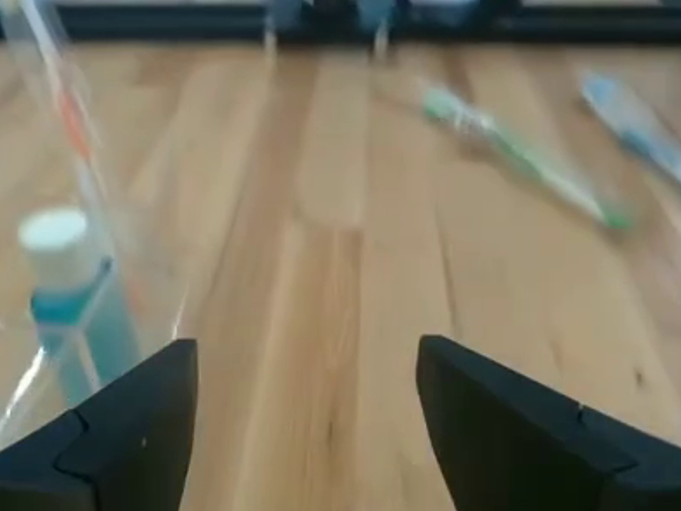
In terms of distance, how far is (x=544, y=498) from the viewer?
0.072 meters

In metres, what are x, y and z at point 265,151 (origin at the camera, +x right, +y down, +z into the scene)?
(-0.054, -0.075, 0.400)

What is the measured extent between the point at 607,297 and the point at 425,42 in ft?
1.142

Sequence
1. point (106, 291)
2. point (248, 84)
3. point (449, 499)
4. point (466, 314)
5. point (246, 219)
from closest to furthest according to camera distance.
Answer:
point (106, 291) < point (449, 499) < point (466, 314) < point (246, 219) < point (248, 84)

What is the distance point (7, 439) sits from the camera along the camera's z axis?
217 mm

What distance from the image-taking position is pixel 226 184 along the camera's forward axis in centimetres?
36.5

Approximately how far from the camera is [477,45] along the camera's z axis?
55.8cm

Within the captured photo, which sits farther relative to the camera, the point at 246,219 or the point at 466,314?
the point at 246,219

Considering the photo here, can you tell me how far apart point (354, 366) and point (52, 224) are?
5.67 inches

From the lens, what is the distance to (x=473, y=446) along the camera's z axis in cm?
8.8

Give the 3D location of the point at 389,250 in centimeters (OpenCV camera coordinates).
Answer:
(2.6, -0.3, 32.2)

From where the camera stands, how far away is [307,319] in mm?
279

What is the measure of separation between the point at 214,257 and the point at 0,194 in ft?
0.541

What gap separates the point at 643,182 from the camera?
383mm

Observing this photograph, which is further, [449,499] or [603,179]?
[603,179]

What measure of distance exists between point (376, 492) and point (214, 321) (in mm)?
113

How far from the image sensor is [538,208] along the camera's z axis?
0.358 metres

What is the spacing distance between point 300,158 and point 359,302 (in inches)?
5.64

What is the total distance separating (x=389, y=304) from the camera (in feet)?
0.948

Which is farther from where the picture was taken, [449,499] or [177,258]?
[177,258]

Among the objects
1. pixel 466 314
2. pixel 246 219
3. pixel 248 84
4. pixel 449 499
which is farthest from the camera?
pixel 248 84

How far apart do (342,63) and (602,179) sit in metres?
0.252

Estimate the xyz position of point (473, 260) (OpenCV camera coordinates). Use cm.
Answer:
(7.1, 0.3, 31.8)
